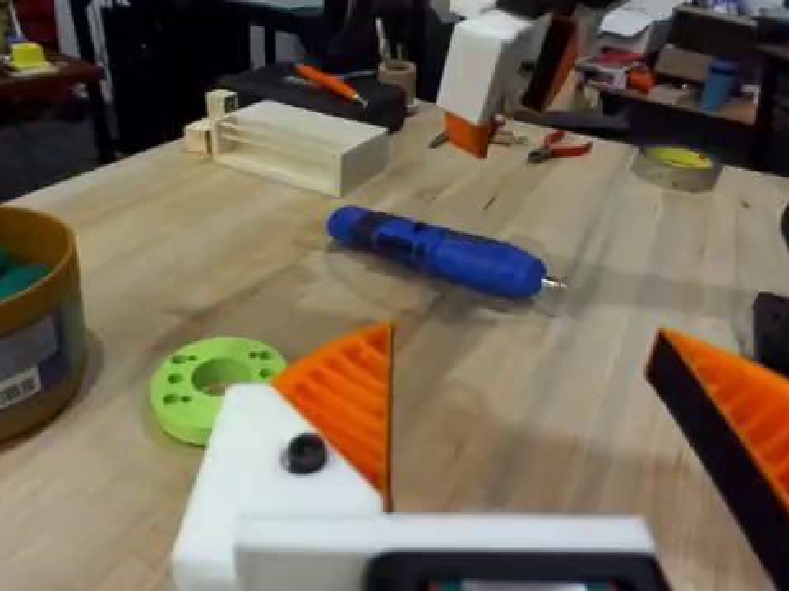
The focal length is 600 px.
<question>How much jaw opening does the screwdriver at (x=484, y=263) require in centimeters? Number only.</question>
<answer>4.2</answer>
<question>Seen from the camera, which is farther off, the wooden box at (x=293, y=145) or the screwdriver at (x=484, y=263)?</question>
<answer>wooden box</answer>
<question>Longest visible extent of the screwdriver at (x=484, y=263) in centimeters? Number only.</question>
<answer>22.2</answer>
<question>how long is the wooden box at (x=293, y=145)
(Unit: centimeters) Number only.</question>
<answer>21.5</answer>
